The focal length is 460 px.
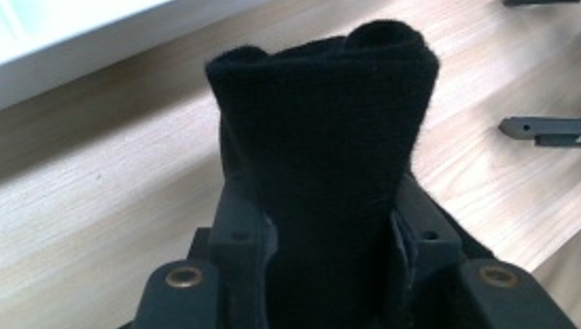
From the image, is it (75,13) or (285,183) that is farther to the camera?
(75,13)

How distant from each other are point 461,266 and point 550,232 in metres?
0.261

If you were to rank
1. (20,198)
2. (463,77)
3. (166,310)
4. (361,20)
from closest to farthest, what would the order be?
(166,310) → (20,198) → (361,20) → (463,77)

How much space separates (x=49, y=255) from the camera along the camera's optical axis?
0.169 metres

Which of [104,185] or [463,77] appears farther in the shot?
[463,77]

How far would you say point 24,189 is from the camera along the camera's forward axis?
0.543 ft

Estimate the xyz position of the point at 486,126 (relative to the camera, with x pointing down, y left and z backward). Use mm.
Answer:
(-22, -115, -276)

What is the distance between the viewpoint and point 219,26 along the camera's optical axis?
0.203 meters

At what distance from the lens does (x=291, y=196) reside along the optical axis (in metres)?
0.081

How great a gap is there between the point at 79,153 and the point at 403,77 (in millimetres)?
144

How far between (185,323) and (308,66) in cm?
4.0

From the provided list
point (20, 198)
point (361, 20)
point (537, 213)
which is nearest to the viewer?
point (20, 198)

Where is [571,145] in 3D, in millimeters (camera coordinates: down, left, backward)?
(-11, -160, -268)

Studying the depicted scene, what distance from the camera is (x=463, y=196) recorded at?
265mm

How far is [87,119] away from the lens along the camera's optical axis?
0.176 meters

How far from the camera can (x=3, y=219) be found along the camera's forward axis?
16.2cm

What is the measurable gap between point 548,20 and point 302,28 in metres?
0.181

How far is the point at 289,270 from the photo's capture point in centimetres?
8.7

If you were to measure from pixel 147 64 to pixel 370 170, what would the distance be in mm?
138

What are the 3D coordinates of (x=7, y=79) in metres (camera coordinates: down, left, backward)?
(-0.022, 0.073, -0.115)

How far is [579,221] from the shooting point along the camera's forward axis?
306 mm

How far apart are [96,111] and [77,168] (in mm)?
24
